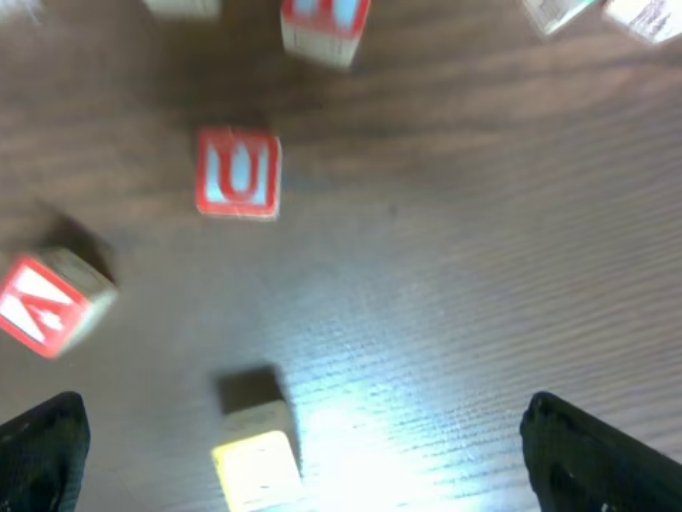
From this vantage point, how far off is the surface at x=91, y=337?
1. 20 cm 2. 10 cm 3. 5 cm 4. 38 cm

1

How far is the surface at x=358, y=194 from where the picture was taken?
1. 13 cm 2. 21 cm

2

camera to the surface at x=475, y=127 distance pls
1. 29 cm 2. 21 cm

2

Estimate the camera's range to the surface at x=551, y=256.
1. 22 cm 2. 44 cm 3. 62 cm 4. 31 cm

1

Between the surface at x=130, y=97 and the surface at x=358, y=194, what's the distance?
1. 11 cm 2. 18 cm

1

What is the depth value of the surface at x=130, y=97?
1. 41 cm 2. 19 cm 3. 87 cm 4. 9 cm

2

